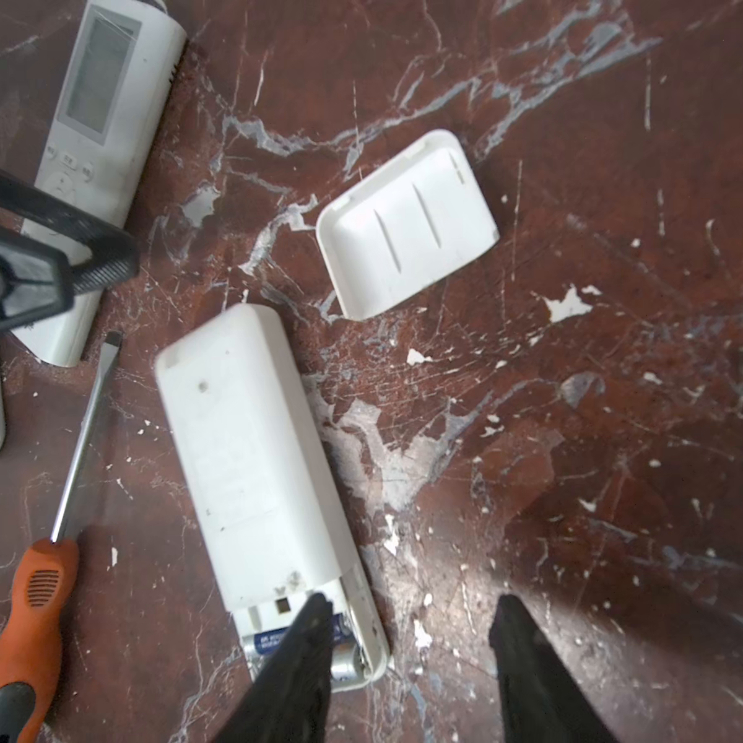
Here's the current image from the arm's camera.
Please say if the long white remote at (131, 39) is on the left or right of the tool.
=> Left
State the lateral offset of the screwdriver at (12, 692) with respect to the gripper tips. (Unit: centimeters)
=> Left 17.9 centimeters
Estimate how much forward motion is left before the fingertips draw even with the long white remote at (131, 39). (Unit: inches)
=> 6.2 inches
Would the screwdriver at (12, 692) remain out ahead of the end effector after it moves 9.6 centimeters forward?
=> Nope
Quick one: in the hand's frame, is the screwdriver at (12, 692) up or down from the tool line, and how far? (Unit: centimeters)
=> Down 12.0 centimeters
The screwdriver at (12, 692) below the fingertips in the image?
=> Yep
